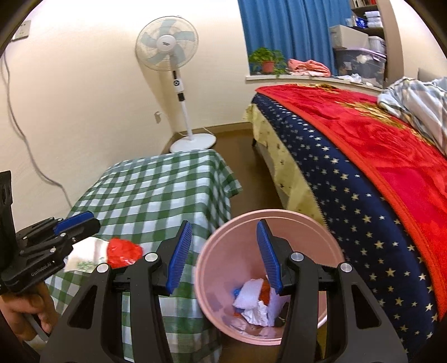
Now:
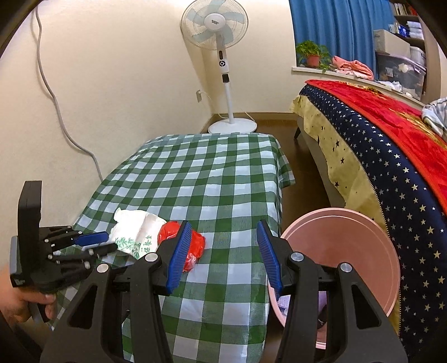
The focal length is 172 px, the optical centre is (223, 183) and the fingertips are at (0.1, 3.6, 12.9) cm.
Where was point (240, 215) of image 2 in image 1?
[172, 225]
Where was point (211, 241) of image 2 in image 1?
[149, 249]
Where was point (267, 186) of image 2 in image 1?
[198, 198]
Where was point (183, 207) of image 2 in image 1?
[131, 224]
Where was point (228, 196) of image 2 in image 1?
[165, 211]
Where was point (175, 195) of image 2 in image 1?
[126, 214]
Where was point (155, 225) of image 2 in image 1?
[103, 247]
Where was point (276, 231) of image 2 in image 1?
[203, 236]
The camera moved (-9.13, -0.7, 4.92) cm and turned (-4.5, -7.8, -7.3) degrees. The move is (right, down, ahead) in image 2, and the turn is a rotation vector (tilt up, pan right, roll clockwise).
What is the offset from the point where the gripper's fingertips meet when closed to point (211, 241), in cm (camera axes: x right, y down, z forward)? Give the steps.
Same point in image 1: (149, 249)
Lens distortion: too large to triangulate
Estimated depth ≈ 25.7 cm
Right of the camera ≈ -1.8 cm
Down from the camera ≈ 9.0 cm
Offset = (right, down, depth) - fingertips = (-1.8, 9.0, 25.7) - (0.1, 3.6, 12.9) = (-1.9, 5.4, 12.8) cm
Would the fingertips close on that exact spot? no
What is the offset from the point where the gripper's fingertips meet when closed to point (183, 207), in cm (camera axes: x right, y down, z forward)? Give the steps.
Same point in image 1: (131, 224)
Lens distortion: too large to triangulate
Estimated depth ≈ 32.2 cm
Right of the camera ≈ -7.7 cm
Down from the camera ≈ 4.7 cm
Offset = (right, down, depth) - fingertips = (-7.7, 4.7, 32.2) - (0.1, 3.6, 12.9) = (-7.8, 1.1, 19.3) cm
Would the fingertips close on that exact spot? no
